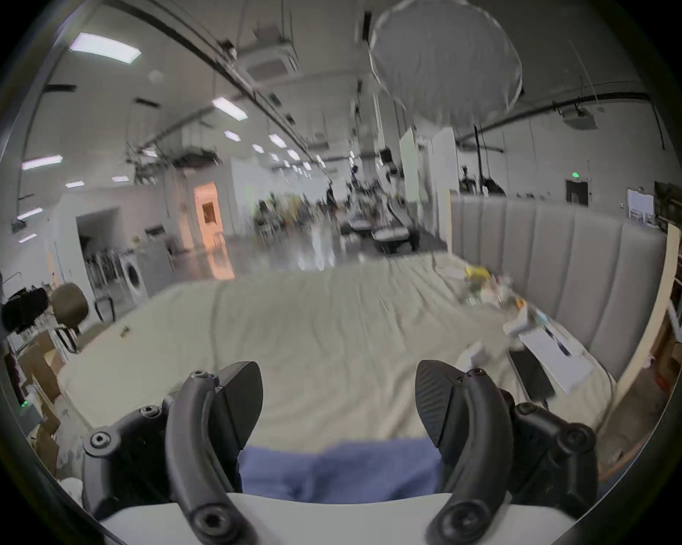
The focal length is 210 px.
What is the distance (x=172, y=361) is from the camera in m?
0.46

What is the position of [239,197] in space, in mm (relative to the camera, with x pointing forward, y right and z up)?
(6659, -3687, 2733)

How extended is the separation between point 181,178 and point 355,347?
8782 mm

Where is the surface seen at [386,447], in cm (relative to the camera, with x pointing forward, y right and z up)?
(25.3, 7.4, -28.6)

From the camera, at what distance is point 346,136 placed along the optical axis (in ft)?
22.05

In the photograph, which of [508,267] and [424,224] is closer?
[508,267]

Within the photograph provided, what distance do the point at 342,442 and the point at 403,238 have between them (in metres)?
2.83

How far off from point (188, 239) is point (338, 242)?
5873 millimetres

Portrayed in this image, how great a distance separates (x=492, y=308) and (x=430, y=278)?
0.32 m

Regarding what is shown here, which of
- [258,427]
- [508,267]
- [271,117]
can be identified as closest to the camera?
[258,427]

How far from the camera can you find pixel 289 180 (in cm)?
690.6

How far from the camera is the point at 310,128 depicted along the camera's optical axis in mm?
6552

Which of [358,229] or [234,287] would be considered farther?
[358,229]

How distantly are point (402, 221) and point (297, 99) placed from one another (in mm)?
6544

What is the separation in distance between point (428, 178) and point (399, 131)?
2.90m

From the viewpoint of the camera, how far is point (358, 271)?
105.4cm

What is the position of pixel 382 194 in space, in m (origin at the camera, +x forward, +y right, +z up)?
(2.754, 0.592, 1.097)

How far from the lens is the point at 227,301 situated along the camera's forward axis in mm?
849

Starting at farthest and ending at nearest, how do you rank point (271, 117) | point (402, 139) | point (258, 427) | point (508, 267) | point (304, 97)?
point (304, 97) → point (271, 117) → point (402, 139) → point (508, 267) → point (258, 427)

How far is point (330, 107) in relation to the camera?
242.48 inches

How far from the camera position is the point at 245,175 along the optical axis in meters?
6.54

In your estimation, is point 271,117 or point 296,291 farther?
point 271,117

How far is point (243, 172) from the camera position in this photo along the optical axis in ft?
21.28
